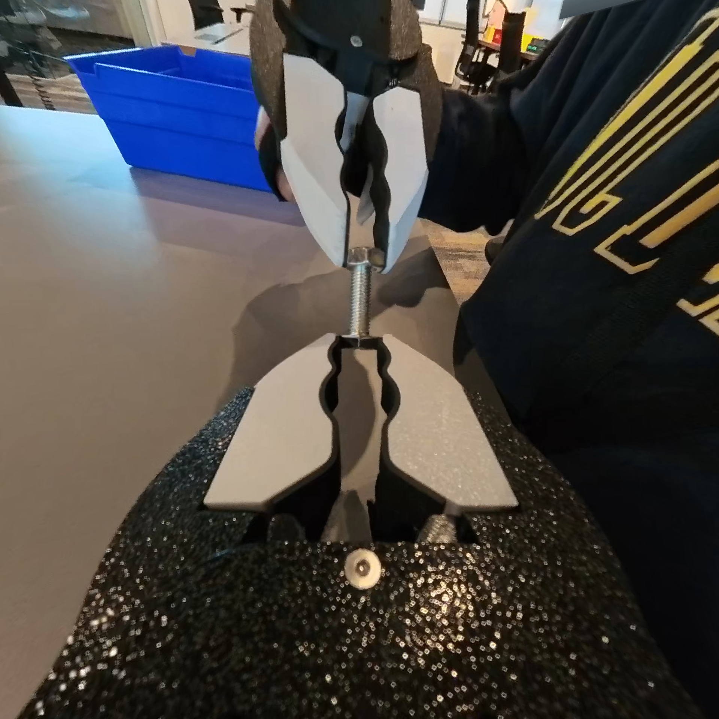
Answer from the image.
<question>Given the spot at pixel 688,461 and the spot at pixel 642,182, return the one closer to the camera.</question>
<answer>The spot at pixel 688,461.</answer>
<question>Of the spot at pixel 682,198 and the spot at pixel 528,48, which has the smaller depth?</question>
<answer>The spot at pixel 682,198.</answer>
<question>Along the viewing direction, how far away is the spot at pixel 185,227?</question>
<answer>Approx. 32.8 cm.</answer>
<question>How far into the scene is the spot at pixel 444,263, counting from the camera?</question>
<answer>Approx. 173.0 cm.</answer>
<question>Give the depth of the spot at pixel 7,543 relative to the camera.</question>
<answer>Approx. 13.7 cm.</answer>
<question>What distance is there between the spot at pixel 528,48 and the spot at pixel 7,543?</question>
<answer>Approx. 466.7 cm.</answer>
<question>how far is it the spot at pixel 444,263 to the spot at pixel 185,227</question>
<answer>Approx. 160.9 cm.</answer>
